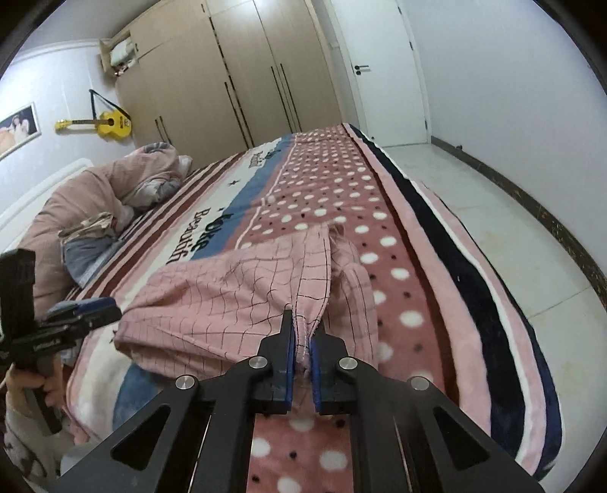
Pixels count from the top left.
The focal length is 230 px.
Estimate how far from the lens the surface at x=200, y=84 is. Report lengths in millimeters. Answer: 1531 millimeters
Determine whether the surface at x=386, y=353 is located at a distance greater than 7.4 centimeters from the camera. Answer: Yes
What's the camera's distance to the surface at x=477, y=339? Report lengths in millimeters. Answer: 135 millimeters
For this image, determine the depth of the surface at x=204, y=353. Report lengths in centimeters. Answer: 14.6 centimeters
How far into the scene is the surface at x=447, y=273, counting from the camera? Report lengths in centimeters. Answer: 20.6 centimeters
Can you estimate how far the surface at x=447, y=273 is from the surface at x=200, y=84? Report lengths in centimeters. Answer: 230.2 centimeters
